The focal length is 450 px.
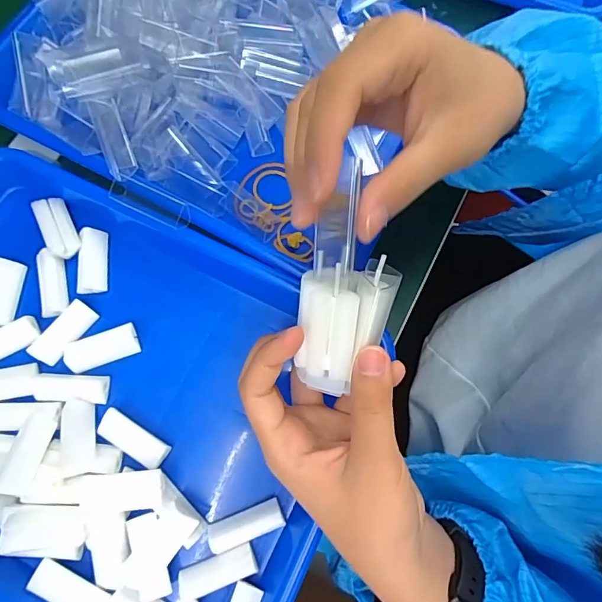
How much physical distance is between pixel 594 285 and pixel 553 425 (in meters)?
0.08

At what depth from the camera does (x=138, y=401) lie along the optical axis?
30.5 cm

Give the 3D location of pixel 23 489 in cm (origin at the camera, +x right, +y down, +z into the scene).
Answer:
(-15.9, 10.8, 26.1)

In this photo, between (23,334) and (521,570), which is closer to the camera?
(521,570)

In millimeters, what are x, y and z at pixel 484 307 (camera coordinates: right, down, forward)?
(144, 5, 357)

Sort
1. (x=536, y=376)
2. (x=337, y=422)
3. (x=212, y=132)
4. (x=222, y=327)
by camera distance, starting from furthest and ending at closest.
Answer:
(x=212, y=132)
(x=222, y=327)
(x=536, y=376)
(x=337, y=422)

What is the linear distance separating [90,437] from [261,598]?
0.14m

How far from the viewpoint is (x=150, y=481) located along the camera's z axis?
0.876 ft

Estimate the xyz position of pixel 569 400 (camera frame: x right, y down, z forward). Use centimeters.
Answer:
(14.2, 5.3, 24.1)

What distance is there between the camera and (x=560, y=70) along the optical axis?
0.22 m

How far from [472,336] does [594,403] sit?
146 millimetres

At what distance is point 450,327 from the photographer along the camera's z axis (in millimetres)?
382

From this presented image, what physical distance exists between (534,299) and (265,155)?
0.740ft

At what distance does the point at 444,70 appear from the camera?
0.602ft

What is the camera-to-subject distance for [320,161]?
171 millimetres

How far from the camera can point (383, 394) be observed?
0.678ft

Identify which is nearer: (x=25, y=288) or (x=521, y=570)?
(x=521, y=570)

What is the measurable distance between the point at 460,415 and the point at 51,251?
329 mm

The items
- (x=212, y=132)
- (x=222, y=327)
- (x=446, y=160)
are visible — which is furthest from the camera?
(x=212, y=132)

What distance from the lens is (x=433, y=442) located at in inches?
14.43

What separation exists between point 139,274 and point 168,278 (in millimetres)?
22

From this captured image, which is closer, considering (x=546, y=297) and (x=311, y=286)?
(x=311, y=286)

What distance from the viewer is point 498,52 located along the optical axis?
0.21 metres
